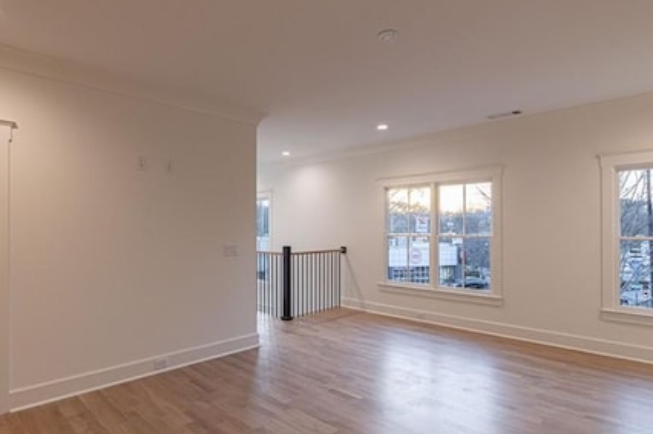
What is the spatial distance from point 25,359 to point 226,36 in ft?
9.65

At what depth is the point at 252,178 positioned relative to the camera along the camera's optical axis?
187 inches

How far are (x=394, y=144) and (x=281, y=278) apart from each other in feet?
9.26

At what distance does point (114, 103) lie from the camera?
354 centimetres

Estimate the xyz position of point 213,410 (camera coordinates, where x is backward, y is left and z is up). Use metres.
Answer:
(-3.02, 0.89, -1.51)

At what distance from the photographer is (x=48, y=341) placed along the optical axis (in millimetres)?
3061

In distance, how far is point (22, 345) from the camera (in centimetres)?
292

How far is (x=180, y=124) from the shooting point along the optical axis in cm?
404

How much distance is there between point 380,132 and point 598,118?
8.36 ft

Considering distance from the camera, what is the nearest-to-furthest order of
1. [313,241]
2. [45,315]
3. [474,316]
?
[45,315]
[474,316]
[313,241]

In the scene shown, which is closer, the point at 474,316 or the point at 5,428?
the point at 5,428

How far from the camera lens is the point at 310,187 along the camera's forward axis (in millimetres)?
7817

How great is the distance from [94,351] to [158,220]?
1320mm

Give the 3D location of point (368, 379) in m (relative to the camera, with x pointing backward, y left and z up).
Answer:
(-3.76, -0.37, -1.52)

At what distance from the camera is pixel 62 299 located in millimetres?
3152

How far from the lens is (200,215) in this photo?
4202mm

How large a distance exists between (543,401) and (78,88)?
4.70 metres

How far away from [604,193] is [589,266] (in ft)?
2.72

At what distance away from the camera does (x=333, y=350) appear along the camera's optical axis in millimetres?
4643

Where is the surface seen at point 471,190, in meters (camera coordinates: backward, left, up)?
(-5.90, -2.02, 0.37)

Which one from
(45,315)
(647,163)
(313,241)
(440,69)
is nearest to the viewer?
(45,315)

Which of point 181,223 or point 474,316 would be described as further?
point 474,316

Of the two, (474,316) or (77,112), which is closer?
(77,112)
